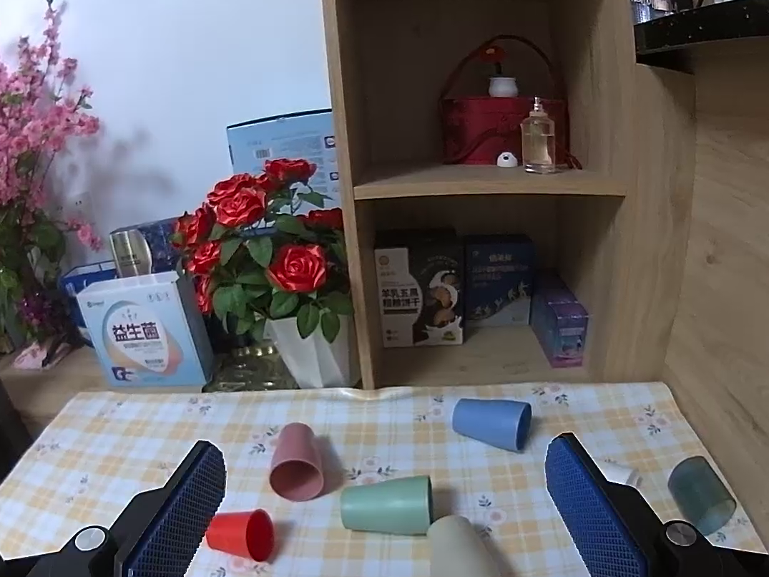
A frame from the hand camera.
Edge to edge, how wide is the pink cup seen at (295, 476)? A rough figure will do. 0.06 metres
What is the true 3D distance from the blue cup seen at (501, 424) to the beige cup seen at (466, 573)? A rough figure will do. 0.25 metres
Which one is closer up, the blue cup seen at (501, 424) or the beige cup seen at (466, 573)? the beige cup
